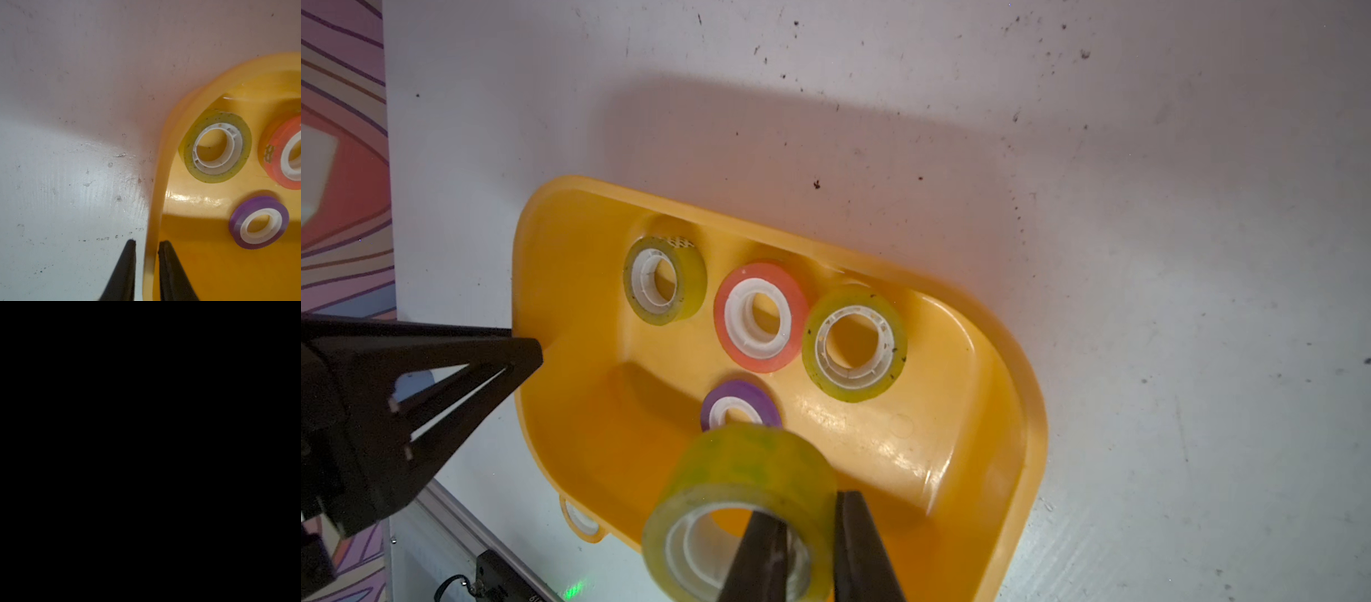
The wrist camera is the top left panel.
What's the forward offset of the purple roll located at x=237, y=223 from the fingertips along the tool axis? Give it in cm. 5.4 cm
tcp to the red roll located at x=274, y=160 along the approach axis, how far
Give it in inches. 2.1 in
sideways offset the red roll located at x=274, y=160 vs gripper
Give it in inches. 3.8 in right
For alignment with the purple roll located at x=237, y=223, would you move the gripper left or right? right
